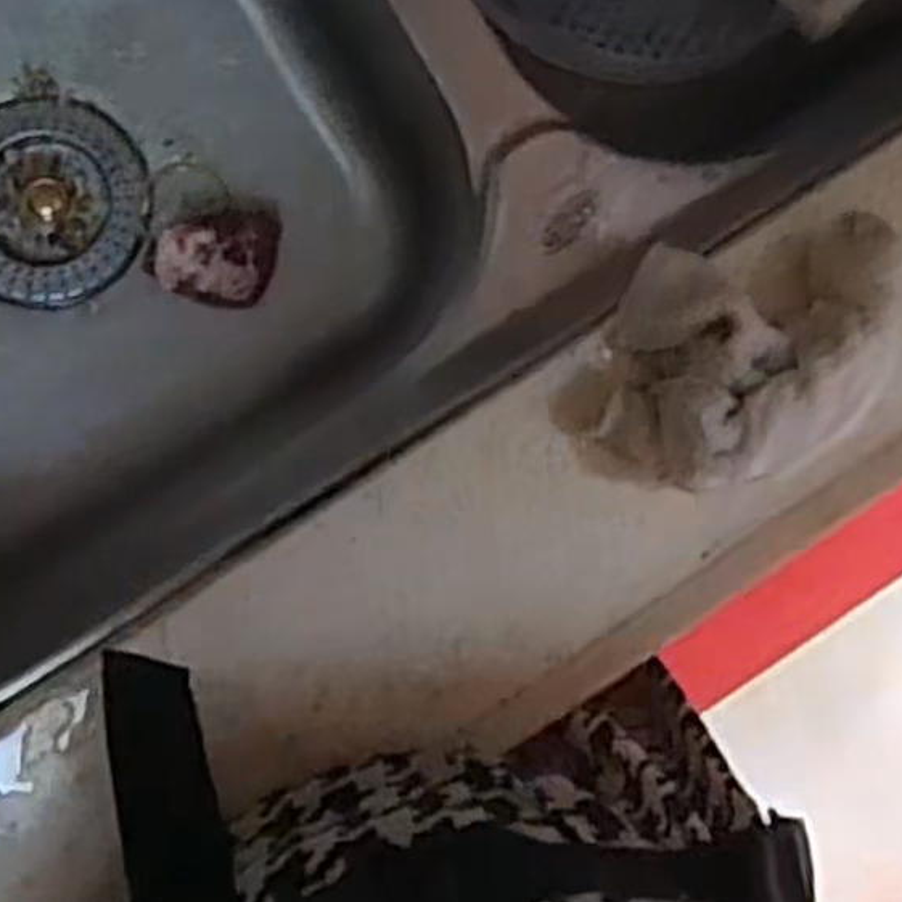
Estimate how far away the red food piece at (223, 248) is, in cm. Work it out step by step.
Edge pixels: (148, 254), (279, 254)
Real size ≈ 6.7 cm
Apparent size = 279 - 148 = 131 px
Focal length ≈ 1240 px
Depth = focal length * real size / apparent size = 1240 * 6.7 / 131 = 63.4 cm
